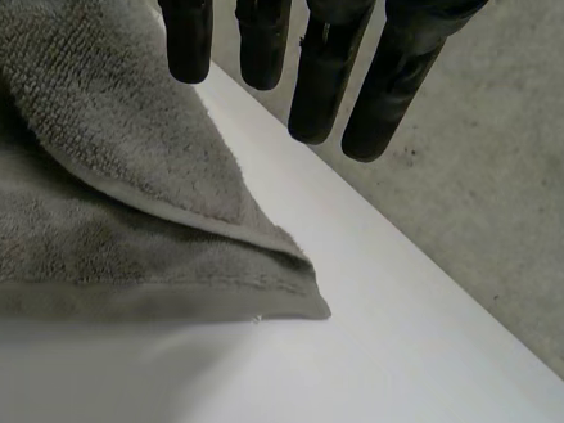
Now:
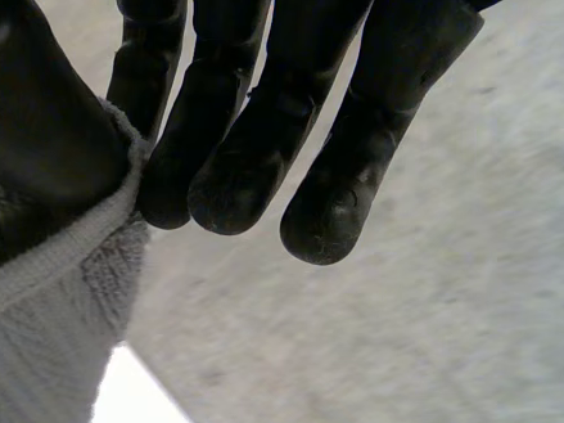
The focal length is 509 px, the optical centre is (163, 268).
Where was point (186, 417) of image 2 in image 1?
[376, 208]
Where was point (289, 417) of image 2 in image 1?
[517, 189]
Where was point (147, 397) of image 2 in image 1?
[333, 185]
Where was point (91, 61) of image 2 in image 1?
out of view
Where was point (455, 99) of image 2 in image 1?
out of view
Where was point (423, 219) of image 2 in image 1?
out of view
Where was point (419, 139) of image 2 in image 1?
out of view
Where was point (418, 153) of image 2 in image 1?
out of view
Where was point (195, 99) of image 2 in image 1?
moved
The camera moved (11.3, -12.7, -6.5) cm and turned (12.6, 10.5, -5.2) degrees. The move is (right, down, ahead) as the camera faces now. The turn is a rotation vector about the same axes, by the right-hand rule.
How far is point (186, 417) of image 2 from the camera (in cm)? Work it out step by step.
Same point in image 1: (376, 208)
Lens distortion: small
With the camera's turn undone = (376, 208) rotated by (-12.6, -10.5, 5.2) degrees = (273, 335)
Shift in x = 273 - 186 = 87 px
Pixels from centre = 273 - 163 = 110 px
Depth = (focal length * move right - pixels from centre * move ahead) / shift = (509 * 11.3 - 110 * (-6.5)) / 87 = (5751.7 - (-715)) / 87 = 6466.7 / 87 = 74.3 cm
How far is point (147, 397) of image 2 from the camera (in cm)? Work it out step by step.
Same point in image 1: (333, 185)
Lens distortion: small
With the camera's turn undone = (333, 185) rotated by (-12.6, -10.5, 5.2) degrees = (235, 310)
Shift in x = 235 - 147 = 88 px
Pixels from centre = 235 - 163 = 72 px
Depth = (focal length * move right - pixels from centre * move ahead) / shift = (509 * 11.3 - 72 * (-6.5)) / 88 = (5751.7 - (-468)) / 88 = 6219.7 / 88 = 70.7 cm
